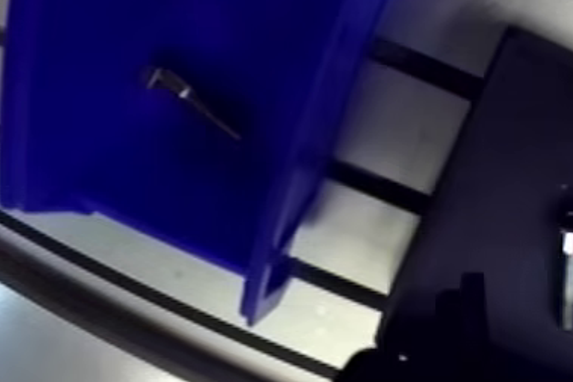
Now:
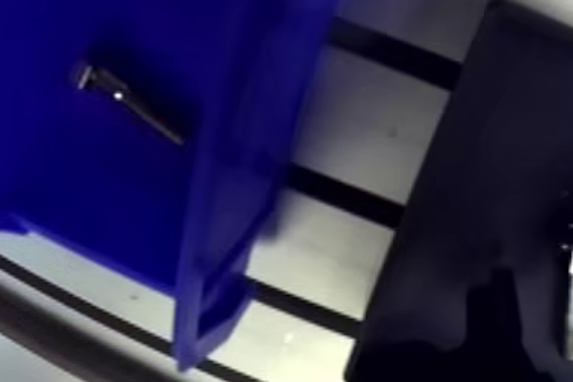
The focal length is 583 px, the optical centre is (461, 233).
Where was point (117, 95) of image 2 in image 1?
[182, 94]
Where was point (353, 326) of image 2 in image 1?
[380, 300]
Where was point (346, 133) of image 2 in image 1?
[382, 133]
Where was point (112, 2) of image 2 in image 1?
[176, 13]
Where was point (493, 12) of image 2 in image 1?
[512, 39]
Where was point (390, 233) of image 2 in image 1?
[416, 218]
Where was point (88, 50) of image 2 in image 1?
[152, 54]
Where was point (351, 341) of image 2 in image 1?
[378, 313]
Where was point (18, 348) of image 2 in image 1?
[62, 322]
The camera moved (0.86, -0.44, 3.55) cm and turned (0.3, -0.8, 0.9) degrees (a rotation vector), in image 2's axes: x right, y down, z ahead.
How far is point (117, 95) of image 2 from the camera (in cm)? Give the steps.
In image 1: (182, 94)
Lens distortion: too large to triangulate
Depth by eye ~ 15.9 cm
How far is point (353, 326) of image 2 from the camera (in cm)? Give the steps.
In image 1: (380, 300)
Lens distortion: small
With the camera's turn undone = (380, 300) rotated by (-0.3, 0.8, -0.9) degrees = (389, 304)
Disparity in x = 389 - 353 = 36 px
Pixels from centre = 389 - 461 = -72 px
Depth = (focal length * move right - pixels from centre * move ahead) / disparity = (583 * 0.86 - (-72) * 3.55) / 36 = (501.38 - (-255.6)) / 36 = 756.98 / 36 = 21.0 cm
